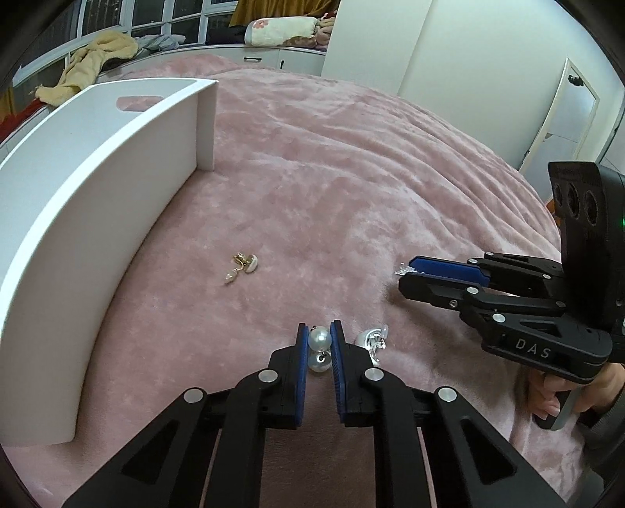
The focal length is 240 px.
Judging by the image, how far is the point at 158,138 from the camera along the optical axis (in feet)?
0.39

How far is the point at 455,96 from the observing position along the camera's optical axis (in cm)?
80.1

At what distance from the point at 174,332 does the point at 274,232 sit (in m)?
0.10

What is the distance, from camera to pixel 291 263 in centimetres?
17.0

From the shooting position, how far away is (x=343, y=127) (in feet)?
1.04

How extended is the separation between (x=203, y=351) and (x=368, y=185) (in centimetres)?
21.4

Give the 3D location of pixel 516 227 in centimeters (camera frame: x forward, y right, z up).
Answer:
(26.0, 30.0, 6.3)

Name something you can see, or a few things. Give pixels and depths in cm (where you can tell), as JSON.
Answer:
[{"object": "pearl earring", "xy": [317, 339], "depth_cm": 12.6}, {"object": "silver shell-shaped earring", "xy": [372, 341], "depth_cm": 14.4}, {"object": "small gold-and-pearl earring", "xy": [245, 264], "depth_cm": 16.3}, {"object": "white tray", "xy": [78, 203]}]

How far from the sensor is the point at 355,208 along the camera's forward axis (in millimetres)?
211

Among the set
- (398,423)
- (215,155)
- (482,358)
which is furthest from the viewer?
(215,155)

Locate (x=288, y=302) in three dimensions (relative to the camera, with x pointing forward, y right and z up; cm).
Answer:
(15.3, -1.7, -2.1)

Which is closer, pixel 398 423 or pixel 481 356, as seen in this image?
pixel 398 423

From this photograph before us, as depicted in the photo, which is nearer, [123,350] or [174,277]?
[123,350]

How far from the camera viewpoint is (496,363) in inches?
5.63

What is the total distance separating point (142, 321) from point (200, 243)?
0.237ft

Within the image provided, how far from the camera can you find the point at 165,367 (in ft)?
0.37

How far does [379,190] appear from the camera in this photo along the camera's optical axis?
0.23m

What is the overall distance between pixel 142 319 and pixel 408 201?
0.856ft
